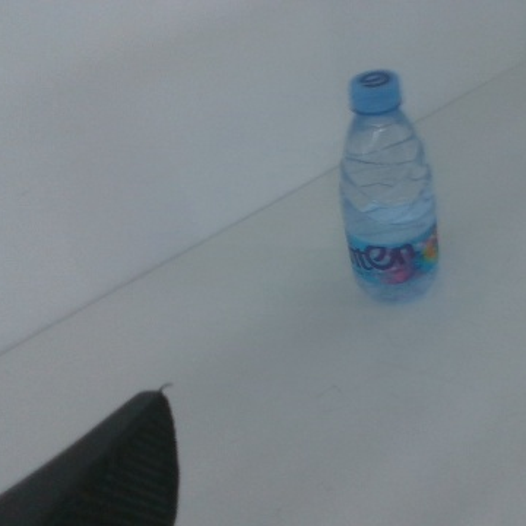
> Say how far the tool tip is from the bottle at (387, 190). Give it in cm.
Close to 31.2 centimeters.
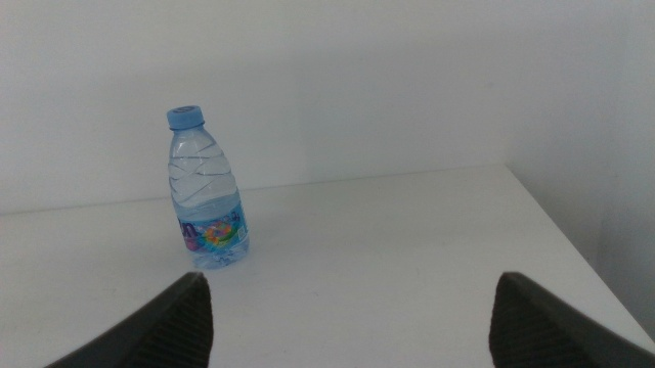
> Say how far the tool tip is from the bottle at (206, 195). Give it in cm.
Close to 35.1 centimeters.
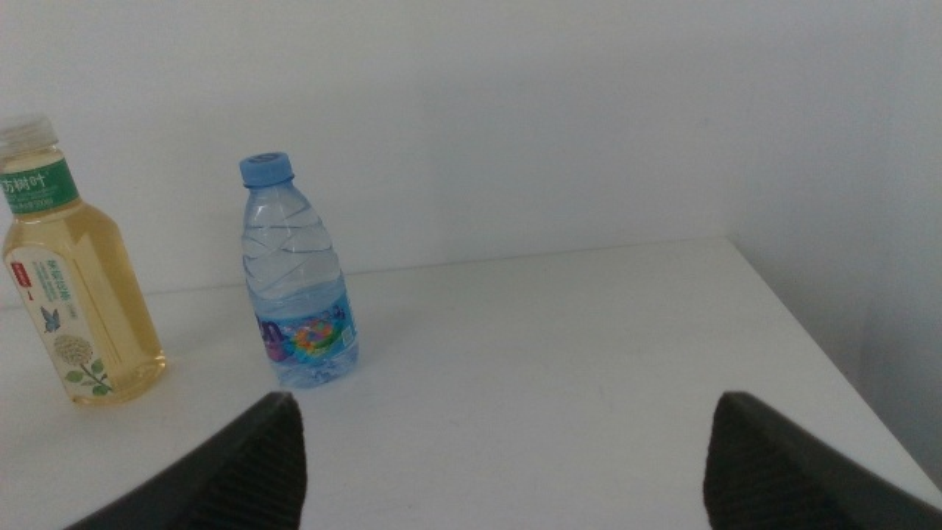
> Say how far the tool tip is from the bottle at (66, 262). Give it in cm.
Close to 42.8 centimeters.
